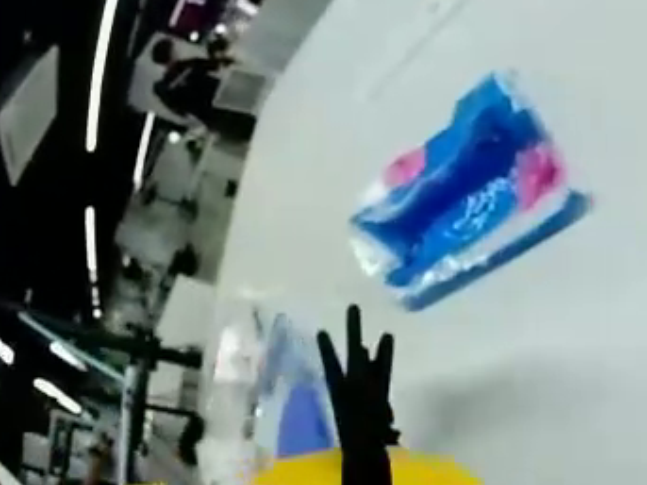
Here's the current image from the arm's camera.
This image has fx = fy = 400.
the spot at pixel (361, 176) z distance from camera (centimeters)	35.4
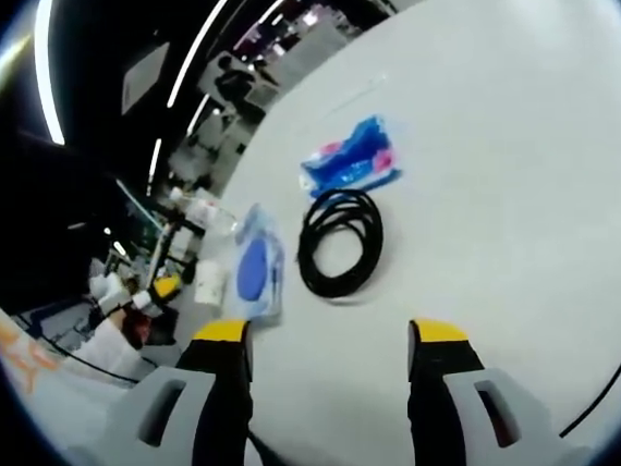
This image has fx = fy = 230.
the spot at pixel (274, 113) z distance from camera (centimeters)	92.9
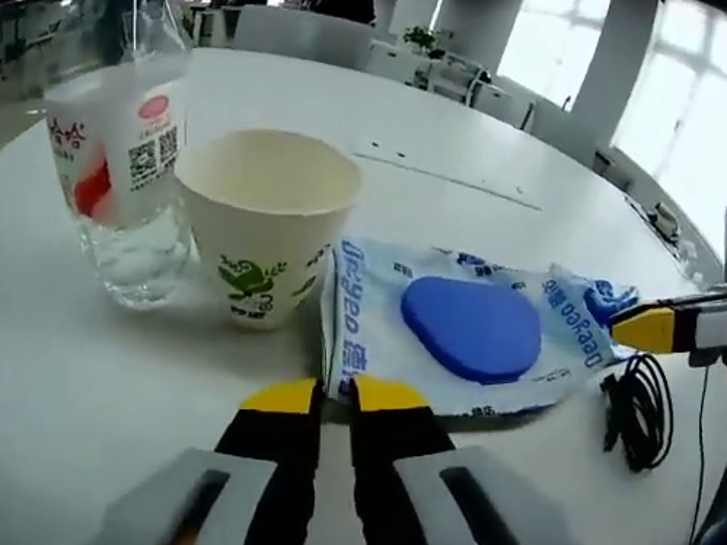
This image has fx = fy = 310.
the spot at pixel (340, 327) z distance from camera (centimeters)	14.4
